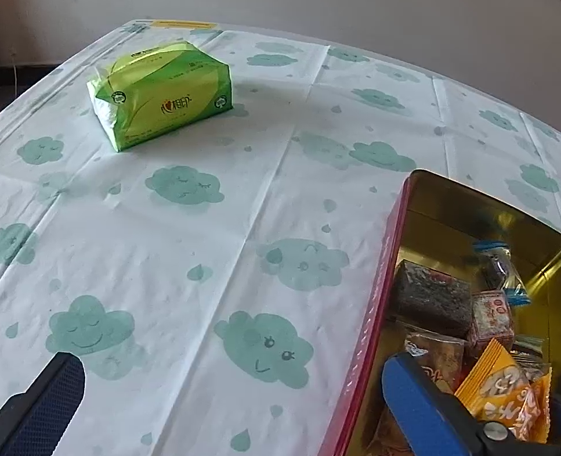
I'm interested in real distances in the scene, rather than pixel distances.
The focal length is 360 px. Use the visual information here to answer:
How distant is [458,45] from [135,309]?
1.203 m

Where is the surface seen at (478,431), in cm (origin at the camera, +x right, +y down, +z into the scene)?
(5.0, 4.7, 6.7)

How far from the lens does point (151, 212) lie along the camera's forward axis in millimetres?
276

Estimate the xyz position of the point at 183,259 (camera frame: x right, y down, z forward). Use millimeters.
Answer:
(-70, 23, 252)

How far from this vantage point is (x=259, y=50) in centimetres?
48.0

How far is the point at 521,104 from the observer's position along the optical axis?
3.284 feet

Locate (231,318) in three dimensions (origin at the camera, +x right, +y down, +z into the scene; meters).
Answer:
(-0.032, 0.059, 0.227)

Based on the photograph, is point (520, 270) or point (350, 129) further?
point (350, 129)

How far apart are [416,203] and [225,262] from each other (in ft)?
0.539

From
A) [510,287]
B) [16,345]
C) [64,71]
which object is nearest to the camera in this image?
[16,345]

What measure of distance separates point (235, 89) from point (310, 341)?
307 millimetres

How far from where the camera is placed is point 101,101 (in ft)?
0.973

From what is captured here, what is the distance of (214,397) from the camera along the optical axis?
0.194 metres

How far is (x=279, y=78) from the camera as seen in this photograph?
42.7cm

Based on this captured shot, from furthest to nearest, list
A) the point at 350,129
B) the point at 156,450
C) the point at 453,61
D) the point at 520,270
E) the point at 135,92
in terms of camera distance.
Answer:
1. the point at 453,61
2. the point at 350,129
3. the point at 135,92
4. the point at 520,270
5. the point at 156,450

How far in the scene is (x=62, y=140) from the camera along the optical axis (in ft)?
1.085

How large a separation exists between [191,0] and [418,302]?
1.316 m

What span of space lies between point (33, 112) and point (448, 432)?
509 mm

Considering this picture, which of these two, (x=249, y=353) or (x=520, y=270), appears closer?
(x=249, y=353)

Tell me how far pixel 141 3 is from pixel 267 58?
1.069 meters

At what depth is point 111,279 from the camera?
23.5 cm

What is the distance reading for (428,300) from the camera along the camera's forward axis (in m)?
0.216

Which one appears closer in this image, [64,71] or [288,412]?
[288,412]
